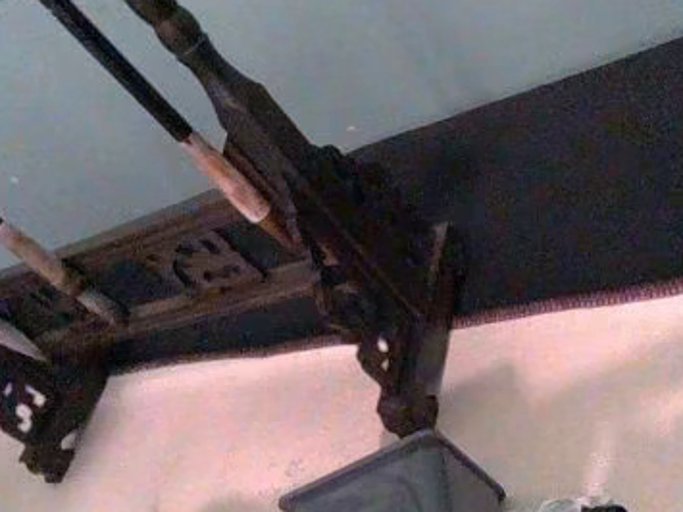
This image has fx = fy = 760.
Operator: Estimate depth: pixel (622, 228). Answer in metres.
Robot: 0.302 m or so.
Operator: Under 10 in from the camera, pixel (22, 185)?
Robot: No
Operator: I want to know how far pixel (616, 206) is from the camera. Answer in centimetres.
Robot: It's 31.2 cm away.
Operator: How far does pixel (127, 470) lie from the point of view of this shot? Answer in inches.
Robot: That's 16.1 in.
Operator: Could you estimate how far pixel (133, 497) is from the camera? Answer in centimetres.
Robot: Depth: 39.0 cm.
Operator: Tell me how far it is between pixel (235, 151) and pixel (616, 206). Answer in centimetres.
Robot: It comes to 15.9 cm.
